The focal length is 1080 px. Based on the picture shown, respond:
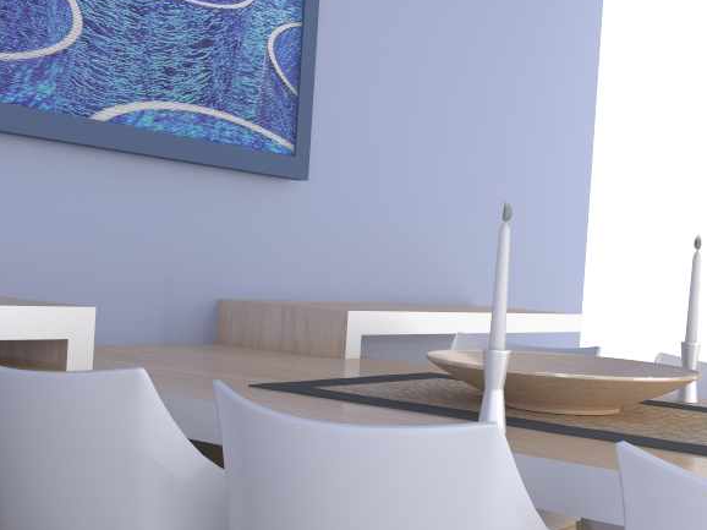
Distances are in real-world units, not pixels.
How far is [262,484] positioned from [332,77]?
221 centimetres

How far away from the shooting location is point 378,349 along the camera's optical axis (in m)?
3.60

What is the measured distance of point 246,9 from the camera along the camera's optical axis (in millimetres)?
2966

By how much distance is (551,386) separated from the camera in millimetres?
1723

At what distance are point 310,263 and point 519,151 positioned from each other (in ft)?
4.21

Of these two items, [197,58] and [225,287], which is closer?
[197,58]

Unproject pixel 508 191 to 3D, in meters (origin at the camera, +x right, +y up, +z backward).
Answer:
(0.60, 0.28, -4.19)

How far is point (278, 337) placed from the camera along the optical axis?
288cm

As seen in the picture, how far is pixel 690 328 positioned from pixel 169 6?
4.92 ft

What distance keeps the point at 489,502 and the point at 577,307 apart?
3620 mm

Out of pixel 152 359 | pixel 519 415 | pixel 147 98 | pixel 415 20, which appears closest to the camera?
pixel 519 415

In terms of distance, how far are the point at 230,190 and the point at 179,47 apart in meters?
0.44

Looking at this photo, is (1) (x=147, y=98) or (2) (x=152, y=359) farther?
(1) (x=147, y=98)

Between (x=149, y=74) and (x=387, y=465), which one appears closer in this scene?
(x=387, y=465)

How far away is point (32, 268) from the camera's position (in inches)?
101

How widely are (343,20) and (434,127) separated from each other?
0.58 m

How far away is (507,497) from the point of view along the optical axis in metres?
1.17

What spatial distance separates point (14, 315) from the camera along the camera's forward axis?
201cm

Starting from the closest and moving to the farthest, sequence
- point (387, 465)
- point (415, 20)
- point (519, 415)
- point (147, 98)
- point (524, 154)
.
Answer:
point (387, 465)
point (519, 415)
point (147, 98)
point (415, 20)
point (524, 154)

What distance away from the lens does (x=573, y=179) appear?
15.1 feet

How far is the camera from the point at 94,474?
1551 mm

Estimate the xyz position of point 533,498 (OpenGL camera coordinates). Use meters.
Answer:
(0.23, -0.30, -1.39)

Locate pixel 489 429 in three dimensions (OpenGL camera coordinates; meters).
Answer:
(0.15, -0.18, -1.15)
